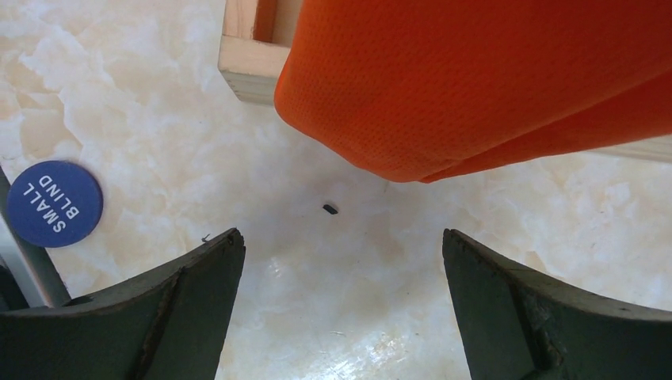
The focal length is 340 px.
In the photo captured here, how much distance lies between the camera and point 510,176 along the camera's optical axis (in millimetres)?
211

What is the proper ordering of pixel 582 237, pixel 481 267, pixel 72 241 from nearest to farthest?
pixel 481 267, pixel 72 241, pixel 582 237

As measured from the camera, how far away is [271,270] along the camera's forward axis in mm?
196

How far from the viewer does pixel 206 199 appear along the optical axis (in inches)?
7.67

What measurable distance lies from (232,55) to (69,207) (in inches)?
5.04

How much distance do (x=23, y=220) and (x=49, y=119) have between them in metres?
0.06

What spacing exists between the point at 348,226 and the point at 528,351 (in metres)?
0.13

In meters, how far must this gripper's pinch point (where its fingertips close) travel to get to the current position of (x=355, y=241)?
0.05

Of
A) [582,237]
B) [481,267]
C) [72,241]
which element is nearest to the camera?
[481,267]

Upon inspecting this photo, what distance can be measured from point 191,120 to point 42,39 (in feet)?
0.30

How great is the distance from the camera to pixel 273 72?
0.15 metres

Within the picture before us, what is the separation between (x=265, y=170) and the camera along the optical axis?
0.20m

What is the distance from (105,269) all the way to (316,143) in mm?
138

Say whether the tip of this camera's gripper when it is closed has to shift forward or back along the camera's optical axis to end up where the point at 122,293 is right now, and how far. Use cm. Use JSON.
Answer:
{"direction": "back", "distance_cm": 7.2}

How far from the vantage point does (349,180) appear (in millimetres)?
202

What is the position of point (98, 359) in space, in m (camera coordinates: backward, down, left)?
(-0.061, 0.030, 0.044)

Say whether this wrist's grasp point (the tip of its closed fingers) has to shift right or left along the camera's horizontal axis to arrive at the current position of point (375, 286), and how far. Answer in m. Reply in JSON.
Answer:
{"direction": "right", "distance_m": 0.020}

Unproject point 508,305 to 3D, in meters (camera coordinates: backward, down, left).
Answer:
(-0.088, 0.030, -0.043)

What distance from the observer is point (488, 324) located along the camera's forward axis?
0.328 ft

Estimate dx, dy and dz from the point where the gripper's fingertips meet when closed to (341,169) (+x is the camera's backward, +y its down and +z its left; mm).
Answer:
(-53, -31, 0)

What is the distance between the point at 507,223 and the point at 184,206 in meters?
0.19

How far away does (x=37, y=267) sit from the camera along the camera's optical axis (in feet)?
0.61

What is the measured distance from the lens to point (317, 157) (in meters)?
0.20

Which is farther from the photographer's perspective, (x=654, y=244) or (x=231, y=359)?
(x=654, y=244)

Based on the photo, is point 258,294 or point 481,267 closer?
point 481,267

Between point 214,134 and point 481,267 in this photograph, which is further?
point 214,134

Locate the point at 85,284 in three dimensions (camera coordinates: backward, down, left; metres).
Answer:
(-0.187, 0.052, 0.141)
